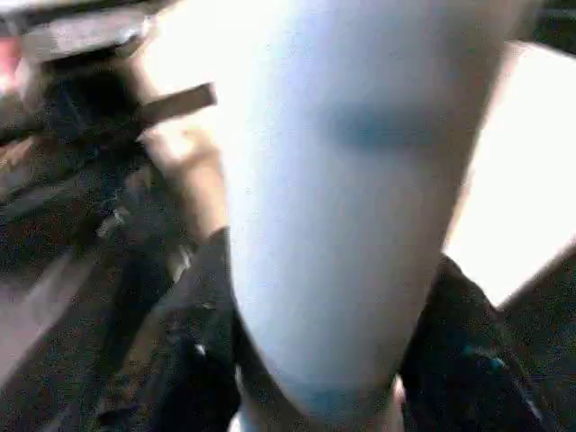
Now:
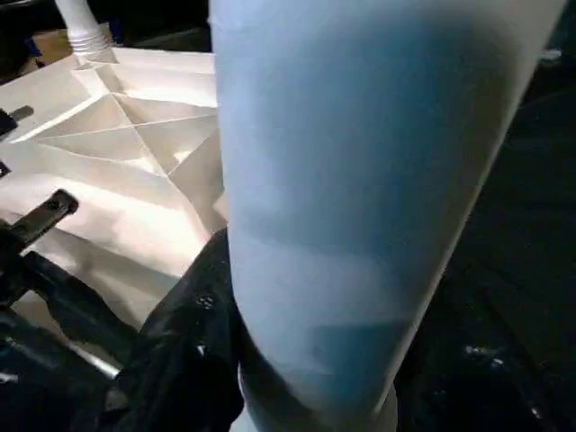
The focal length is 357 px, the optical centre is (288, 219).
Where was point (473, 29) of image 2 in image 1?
on the gripper
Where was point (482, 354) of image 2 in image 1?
on the gripper
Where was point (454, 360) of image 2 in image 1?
on the gripper
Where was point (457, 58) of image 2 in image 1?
on the gripper
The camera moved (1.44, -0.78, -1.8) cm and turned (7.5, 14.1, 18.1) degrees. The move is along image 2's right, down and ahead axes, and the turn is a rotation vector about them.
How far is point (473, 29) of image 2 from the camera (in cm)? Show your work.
Same point in image 1: it moves with the camera, so can't triangulate
Depth ~ 3.9 cm
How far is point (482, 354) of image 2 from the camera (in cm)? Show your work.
Same point in image 1: it moves with the camera, so can't triangulate
Depth ~ 6.1 cm
